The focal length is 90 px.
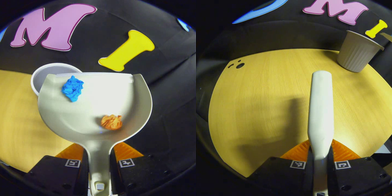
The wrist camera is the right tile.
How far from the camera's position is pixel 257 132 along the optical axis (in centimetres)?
22.8

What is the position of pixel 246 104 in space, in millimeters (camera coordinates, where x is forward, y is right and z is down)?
(282, -175, 23)

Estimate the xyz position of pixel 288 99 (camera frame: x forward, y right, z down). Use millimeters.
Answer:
(293, -21, 5)

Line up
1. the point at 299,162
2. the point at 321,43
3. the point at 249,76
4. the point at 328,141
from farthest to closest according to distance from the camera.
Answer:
1. the point at 321,43
2. the point at 249,76
3. the point at 328,141
4. the point at 299,162

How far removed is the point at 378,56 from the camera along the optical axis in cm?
48.7

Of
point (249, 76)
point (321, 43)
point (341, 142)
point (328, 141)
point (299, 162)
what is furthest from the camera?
point (321, 43)

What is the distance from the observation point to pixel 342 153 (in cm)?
7.9

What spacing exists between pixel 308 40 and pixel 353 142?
2.118ft

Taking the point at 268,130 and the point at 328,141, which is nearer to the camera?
the point at 328,141

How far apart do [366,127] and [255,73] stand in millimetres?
536

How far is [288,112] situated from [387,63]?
1.033 m

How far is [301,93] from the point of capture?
307 mm

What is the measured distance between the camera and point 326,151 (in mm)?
89

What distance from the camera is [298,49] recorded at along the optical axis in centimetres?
51.5

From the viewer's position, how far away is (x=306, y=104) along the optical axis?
11.11 inches

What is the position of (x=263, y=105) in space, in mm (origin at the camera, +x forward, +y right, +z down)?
(279, -104, 28)

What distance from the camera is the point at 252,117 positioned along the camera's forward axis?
0.255m

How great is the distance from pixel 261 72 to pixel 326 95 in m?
0.349

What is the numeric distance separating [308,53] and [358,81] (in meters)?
0.357

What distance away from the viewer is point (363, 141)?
0.630ft

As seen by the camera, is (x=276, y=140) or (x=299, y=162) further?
(x=276, y=140)

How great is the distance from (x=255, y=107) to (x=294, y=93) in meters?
0.145

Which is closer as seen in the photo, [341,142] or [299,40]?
[341,142]
